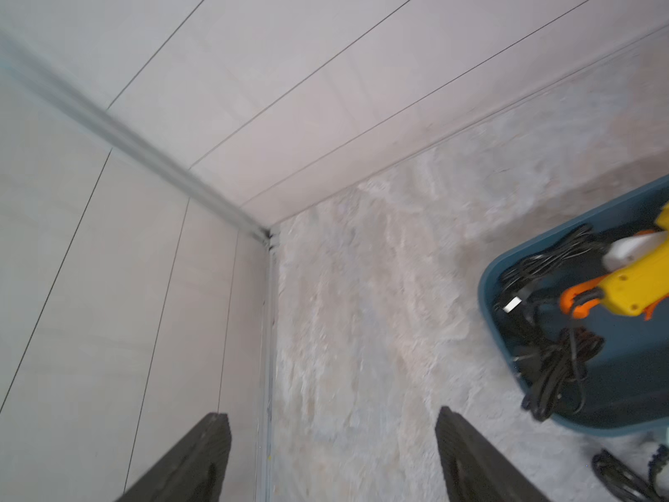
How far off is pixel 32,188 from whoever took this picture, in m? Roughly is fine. 0.32 meters
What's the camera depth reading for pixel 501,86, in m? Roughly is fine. 0.44 meters
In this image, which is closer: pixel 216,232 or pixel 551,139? Pixel 551,139
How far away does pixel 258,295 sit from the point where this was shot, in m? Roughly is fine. 0.59 meters
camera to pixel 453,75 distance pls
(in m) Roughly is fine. 0.43 meters
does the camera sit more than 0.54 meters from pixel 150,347 No
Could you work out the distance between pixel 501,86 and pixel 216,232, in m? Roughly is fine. 0.54 meters
